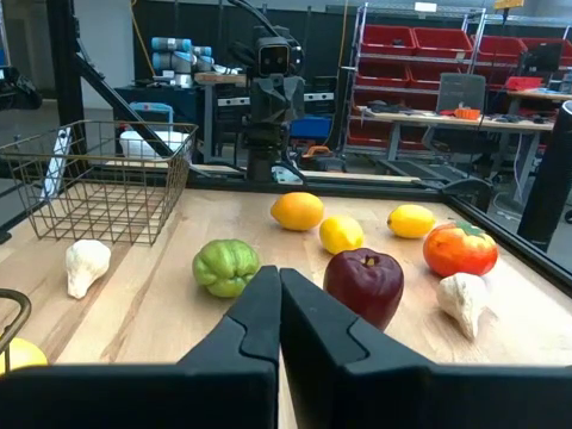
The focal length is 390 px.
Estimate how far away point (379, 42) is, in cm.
371.0
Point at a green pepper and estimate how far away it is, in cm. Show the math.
Pixel: (224, 266)
Opposite edges: (207, 289), (242, 242)
Apparent size = √((242 - 207)² + (289 - 242)²) = 59 px
True size ≈ 6.1 cm
Depth = focal length · true size / apparent size = 390 · 6.1 / 59 = 40.3 cm
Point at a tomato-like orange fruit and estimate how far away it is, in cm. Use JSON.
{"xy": [460, 248], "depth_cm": 45.1}
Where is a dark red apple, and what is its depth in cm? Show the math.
Pixel: (365, 273)
Opposite edges: (333, 258), (398, 302)
Apparent size = √((398 - 333)² + (302 - 258)²) = 78 px
True size ≈ 6.6 cm
Depth = focal length · true size / apparent size = 390 · 6.6 / 78 = 33.0 cm
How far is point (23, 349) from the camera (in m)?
0.278
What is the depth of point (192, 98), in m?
2.466
